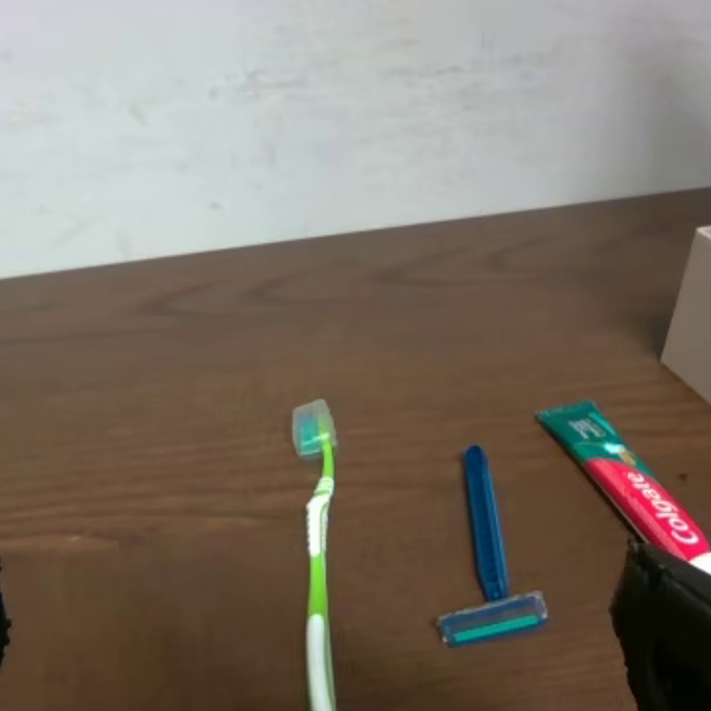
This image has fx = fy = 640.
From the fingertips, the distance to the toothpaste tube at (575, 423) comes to 298 mm.
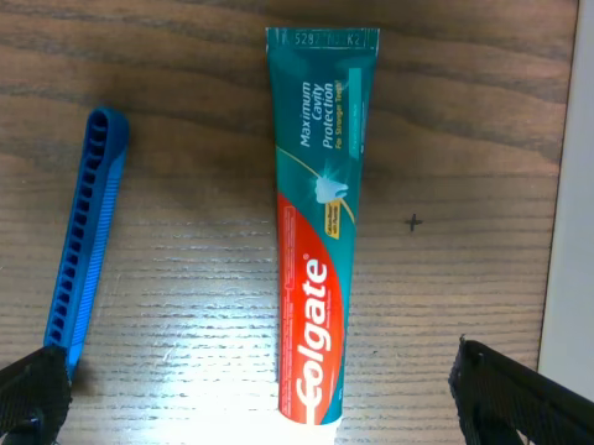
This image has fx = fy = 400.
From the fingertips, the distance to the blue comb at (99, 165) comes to 75 mm.
